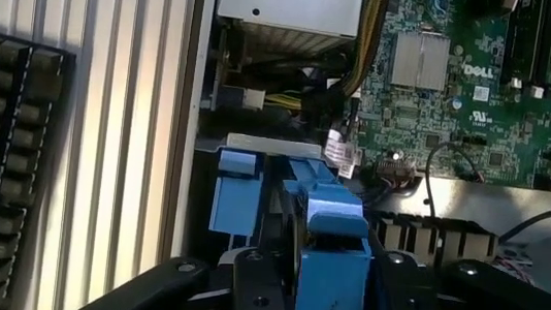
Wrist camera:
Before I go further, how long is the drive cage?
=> about 4.0 centimeters
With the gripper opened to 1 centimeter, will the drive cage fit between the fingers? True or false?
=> false
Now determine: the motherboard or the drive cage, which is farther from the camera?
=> the motherboard
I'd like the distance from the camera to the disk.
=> about 11.5 centimeters
